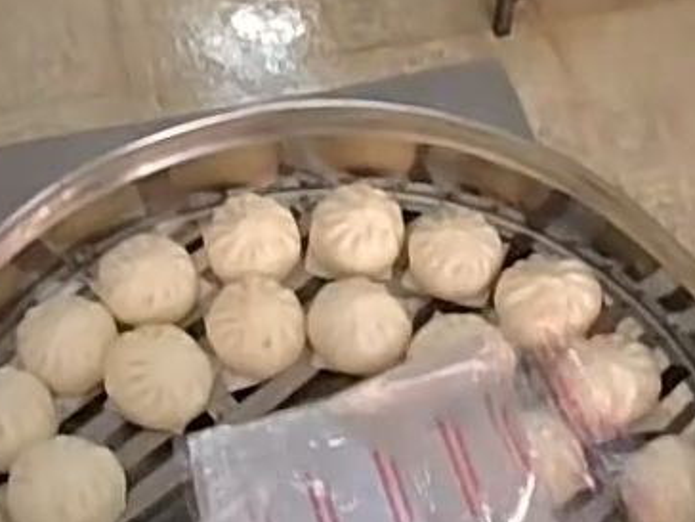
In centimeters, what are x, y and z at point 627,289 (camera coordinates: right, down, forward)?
(20.5, 2.1, 82.7)

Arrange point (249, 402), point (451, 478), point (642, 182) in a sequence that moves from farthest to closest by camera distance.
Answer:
point (642, 182)
point (249, 402)
point (451, 478)

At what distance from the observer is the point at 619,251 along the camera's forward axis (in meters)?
0.838

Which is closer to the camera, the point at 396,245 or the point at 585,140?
the point at 396,245

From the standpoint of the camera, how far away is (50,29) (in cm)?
243.0

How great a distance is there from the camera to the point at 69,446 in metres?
0.720

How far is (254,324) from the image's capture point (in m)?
0.769

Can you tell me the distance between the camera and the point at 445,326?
30.77 inches

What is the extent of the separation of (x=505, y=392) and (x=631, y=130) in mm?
1632

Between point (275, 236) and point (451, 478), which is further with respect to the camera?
point (275, 236)

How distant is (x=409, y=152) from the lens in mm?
908

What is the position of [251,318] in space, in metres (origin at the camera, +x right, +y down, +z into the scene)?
(-0.065, 0.039, 0.769)

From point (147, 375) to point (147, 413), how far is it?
0.082ft

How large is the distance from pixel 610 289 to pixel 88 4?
6.176 feet

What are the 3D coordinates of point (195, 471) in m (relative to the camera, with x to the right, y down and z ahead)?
(-0.100, 0.139, 0.749)

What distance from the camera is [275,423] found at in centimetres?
75.8

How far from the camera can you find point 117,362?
76.4 centimetres

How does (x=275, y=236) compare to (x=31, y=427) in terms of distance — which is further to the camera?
(x=275, y=236)

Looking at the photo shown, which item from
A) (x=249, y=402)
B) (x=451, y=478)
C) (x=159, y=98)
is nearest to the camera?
(x=451, y=478)

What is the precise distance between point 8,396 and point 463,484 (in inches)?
11.75

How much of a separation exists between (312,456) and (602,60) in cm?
171.2

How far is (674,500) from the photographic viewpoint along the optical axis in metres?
0.684

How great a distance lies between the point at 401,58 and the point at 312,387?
161.4 centimetres
